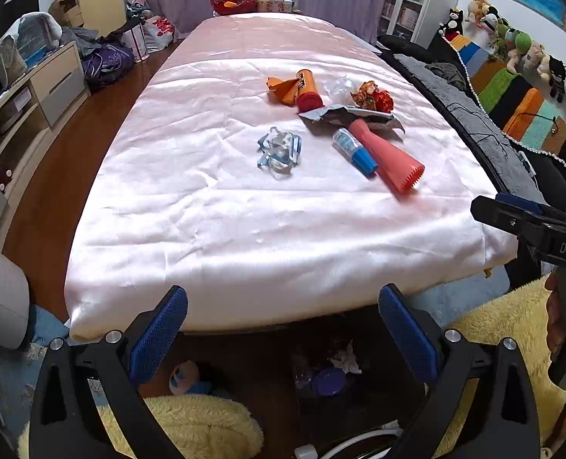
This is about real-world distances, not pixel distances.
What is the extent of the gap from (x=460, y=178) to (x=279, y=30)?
639 mm

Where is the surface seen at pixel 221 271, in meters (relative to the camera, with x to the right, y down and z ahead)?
(-0.042, 0.029, 0.157)

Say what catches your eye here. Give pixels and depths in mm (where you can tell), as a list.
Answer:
- coral brush [390, 158]: 204 mm
- orange wrapper [282, 87]: 263 mm
- blue-and-clear crumpled wrapper [278, 156]
- orange tube [306, 87]: 258 mm
- blue-capped tube [355, 152]: 221 mm
- silver snack packet [345, 113]: 229 mm

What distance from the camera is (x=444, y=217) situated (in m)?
0.20

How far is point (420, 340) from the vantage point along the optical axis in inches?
2.50

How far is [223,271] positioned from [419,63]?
5.882 ft

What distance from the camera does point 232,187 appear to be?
20.0cm

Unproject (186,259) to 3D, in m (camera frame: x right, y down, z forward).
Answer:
(-0.069, 0.022, 0.158)

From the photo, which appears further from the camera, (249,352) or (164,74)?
(249,352)

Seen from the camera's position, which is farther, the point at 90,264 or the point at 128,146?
the point at 128,146

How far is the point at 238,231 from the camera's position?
0.577ft

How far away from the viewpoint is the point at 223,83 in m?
0.30

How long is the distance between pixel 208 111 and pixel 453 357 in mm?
313

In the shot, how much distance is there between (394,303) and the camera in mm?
88

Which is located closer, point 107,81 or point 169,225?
point 169,225

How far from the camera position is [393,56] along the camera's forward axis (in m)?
1.14

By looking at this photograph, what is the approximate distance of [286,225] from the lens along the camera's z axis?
7.22 inches

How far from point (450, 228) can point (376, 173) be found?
0.324 ft
